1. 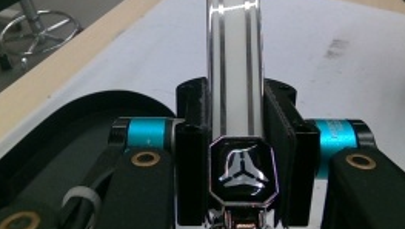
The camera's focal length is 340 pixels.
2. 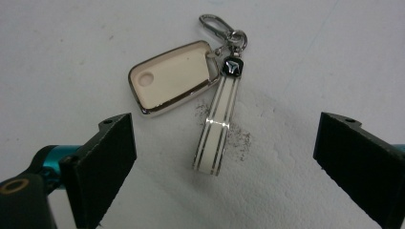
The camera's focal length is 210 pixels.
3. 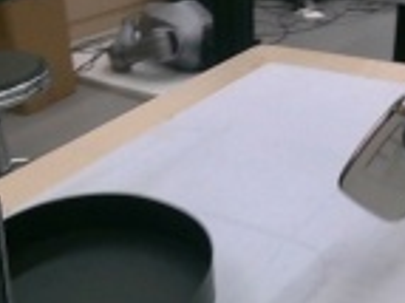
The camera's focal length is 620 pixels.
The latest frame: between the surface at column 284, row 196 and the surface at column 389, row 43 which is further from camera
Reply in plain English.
I'd go with the surface at column 389, row 43.
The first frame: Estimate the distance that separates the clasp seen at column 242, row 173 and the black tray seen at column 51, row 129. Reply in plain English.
They're about 0.315 meters apart.
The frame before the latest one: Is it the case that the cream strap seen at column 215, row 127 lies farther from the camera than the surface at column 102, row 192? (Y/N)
Y
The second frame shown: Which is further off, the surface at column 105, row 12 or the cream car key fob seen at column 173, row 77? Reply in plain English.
The surface at column 105, row 12, by depth.
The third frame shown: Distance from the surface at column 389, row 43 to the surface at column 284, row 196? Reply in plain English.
That's roughly 2.655 meters.
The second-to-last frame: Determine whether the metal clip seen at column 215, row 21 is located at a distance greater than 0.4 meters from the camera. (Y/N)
N
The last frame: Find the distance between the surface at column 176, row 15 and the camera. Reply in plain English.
Maybe 2.505 meters.
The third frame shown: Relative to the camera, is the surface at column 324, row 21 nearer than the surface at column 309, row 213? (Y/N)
N
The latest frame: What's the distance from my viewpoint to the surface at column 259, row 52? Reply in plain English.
0.868 meters, roughly.
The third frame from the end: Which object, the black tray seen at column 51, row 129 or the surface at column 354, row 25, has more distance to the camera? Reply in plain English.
the surface at column 354, row 25
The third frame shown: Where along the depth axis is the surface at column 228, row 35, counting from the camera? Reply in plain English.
Estimated at 1.594 meters.
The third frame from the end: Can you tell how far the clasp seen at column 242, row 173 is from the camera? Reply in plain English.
Maybe 0.084 meters.
